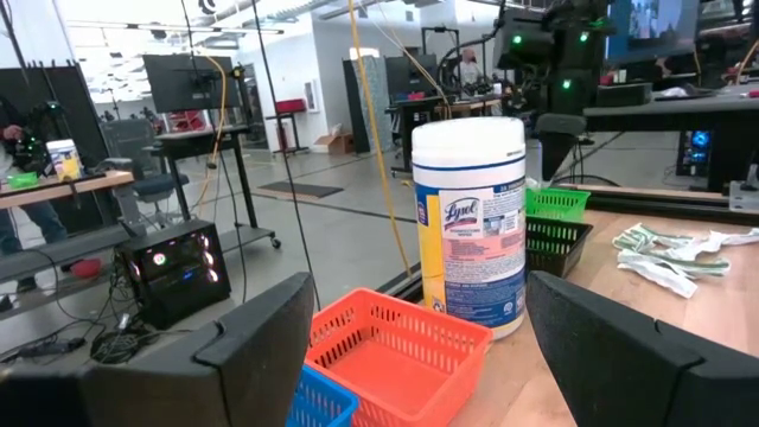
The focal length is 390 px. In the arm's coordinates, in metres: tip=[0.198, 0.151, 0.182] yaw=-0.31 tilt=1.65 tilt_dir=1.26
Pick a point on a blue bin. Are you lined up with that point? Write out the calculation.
Blue bin: at (325, 405)
Where the gripper would land if lowered vertically: below the picture
Gap right in the picture ≈ -0.070 m
Gap up in the picture ≈ 0.124 m
Picture right, in the arm's axes = (cos(yaw), sin(yaw)) = (cos(-0.31), sin(-0.31)) = (0.952, -0.305)
Picture up, in the arm's axes = (-sin(yaw), cos(yaw)) = (0.305, 0.952)
Move = gap right · picture right + gap up · picture up = -0.070 · (0.952, -0.305) + 0.124 · (0.305, 0.952) = (-0.029, 0.139) m
New position = tip + move = (0.198, 0.151) + (-0.029, 0.139) = (0.169, 0.290) m
Length of the move = √((-0.029)² + 0.139²) = 0.142 m
Lined up (within 0.02 m)? 0.142 ≥ 0.02, so no
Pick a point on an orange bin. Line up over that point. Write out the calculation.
Orange bin: at (396, 350)
Where the gripper would land if lowered vertically: below the picture
Gap right in the picture ≈ -0.020 m
Gap up in the picture ≈ 0.230 m
Picture right, in the arm's axes = (cos(yaw), sin(yaw)) = (cos(-0.31), sin(-0.31)) = (0.952, -0.305)
Picture up, in the arm's axes = (-sin(yaw), cos(yaw)) = (0.305, 0.952)
Move = gap right · picture right + gap up · picture up = -0.020 · (0.952, -0.305) + 0.230 · (0.305, 0.952) = (0.051, 0.225) m
New position = tip + move = (0.198, 0.151) + (0.051, 0.225) = (0.249, 0.376) m
Length of the move = √(0.051² + 0.225²) = 0.231 m
Already lined up (within 0.02 m)? 0.231 ≥ 0.02, so no
